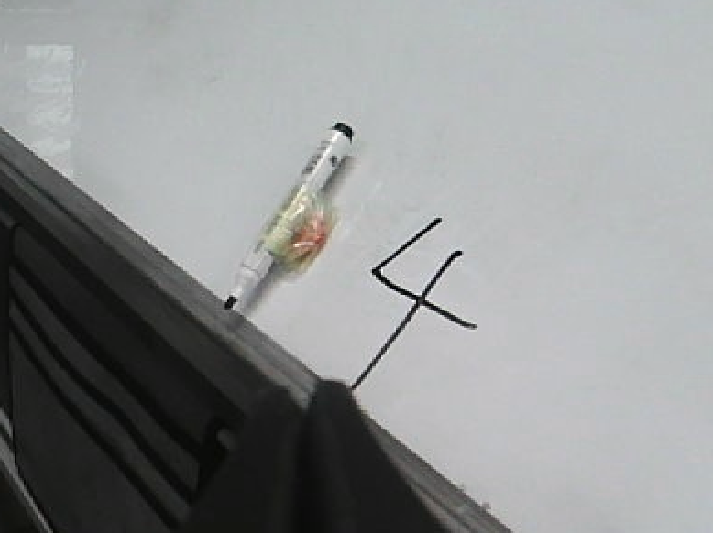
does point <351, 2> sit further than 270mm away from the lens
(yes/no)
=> yes
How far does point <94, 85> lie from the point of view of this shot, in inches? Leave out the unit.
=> 28.9
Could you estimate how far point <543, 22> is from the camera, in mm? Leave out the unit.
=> 517
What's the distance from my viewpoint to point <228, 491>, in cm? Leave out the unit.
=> 8.7
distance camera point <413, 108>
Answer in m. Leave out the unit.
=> 0.536
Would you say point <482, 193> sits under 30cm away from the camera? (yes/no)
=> no
